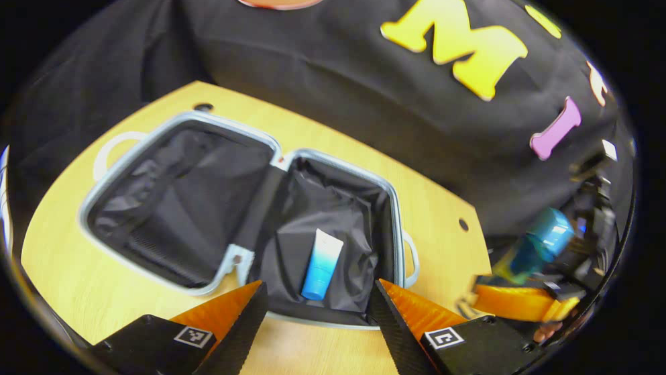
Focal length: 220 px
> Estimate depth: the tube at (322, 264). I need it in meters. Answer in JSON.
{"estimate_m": 0.275}
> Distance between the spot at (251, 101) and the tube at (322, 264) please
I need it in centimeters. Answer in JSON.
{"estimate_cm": 49.7}
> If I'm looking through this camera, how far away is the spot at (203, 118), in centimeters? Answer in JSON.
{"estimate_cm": 30.7}
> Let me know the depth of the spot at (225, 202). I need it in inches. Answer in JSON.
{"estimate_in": 10.0}
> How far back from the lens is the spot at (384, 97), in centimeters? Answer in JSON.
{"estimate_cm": 48.0}
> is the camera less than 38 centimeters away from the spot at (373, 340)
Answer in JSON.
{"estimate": true}
